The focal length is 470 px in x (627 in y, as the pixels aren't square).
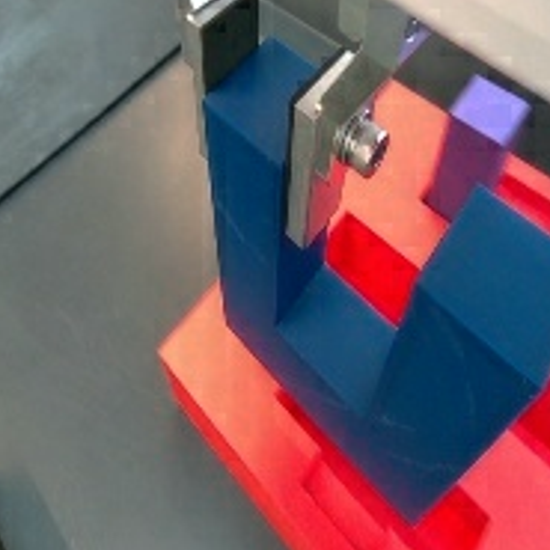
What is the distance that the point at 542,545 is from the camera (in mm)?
213

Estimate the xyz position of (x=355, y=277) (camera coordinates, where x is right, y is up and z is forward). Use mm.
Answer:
(54, -1, 321)

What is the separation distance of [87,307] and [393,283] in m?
0.22

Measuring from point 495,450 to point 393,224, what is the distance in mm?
112

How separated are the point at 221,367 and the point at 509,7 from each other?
20.9 centimetres

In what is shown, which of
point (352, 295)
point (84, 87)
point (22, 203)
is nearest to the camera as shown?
point (352, 295)

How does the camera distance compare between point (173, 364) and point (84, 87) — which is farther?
point (84, 87)

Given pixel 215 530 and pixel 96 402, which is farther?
pixel 96 402

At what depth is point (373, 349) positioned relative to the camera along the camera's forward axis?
0.18 metres

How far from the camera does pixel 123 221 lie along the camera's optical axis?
1.215 feet

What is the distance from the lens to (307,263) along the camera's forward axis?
0.576 ft

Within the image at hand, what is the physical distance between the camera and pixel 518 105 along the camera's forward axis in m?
0.26

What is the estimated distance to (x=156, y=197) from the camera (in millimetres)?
379

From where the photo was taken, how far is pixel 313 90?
0.372ft

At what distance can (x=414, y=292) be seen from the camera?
0.11 m

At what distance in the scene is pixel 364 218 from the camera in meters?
0.30

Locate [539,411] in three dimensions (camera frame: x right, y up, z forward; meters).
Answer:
(0.146, -0.057, 0.266)

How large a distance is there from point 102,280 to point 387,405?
261 mm

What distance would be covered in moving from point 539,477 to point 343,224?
0.478 feet

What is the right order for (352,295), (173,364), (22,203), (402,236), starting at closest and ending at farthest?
1. (352,295)
2. (173,364)
3. (402,236)
4. (22,203)

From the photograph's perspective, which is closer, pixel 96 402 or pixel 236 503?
pixel 236 503

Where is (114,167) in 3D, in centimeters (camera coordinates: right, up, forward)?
(-14.0, 7.0, 39.5)

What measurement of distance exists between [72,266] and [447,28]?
33.7 cm
